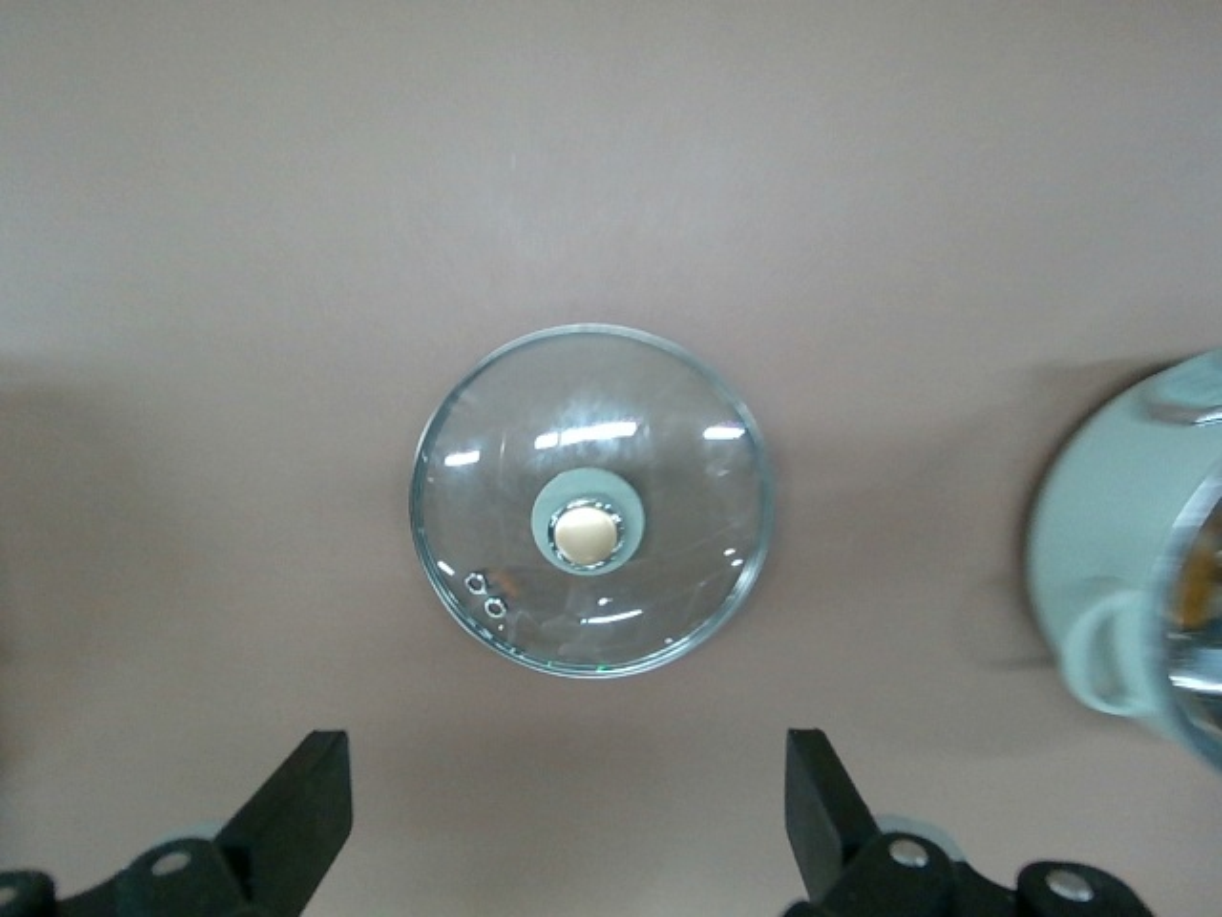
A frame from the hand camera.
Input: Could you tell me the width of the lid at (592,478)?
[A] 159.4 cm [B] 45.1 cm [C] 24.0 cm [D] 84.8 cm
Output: C
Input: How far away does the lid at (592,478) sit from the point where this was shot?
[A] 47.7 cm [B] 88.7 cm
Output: A
